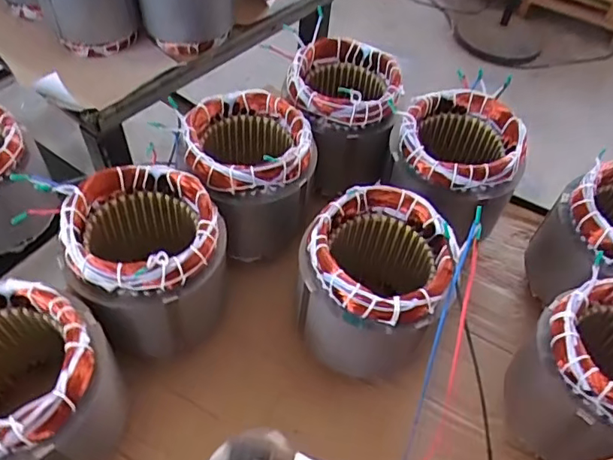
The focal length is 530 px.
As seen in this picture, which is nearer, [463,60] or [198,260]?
[198,260]

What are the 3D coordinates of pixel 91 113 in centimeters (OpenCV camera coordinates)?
(-30.2, -16.4, 73.8)

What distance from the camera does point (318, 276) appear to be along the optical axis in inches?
19.30

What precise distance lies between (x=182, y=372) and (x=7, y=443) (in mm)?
217

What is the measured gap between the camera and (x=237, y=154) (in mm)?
655

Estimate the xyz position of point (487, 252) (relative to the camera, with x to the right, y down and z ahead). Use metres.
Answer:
(0.238, 0.029, 0.693)

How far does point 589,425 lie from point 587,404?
1.7 cm

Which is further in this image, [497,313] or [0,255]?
[0,255]

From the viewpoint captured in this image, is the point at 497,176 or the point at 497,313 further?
the point at 497,313

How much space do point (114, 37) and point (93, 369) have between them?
0.602 metres

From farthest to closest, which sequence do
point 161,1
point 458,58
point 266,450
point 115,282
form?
point 458,58, point 161,1, point 115,282, point 266,450

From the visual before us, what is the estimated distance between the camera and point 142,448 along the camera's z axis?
515 mm

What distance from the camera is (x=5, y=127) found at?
0.633 m

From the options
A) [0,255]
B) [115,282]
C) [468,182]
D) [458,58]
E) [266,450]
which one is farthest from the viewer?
[458,58]

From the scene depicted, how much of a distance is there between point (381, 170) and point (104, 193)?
13.06 inches

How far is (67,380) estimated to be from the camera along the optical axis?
1.270 feet

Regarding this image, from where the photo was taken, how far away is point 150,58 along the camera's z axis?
2.839 ft

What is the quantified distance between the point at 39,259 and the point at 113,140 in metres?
0.211

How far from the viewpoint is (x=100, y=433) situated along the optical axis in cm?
46.1

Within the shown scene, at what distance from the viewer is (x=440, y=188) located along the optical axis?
0.566 m

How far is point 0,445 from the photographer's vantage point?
358 millimetres

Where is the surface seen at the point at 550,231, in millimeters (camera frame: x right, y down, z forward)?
(277, 2, 598)

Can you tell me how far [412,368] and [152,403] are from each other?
276mm
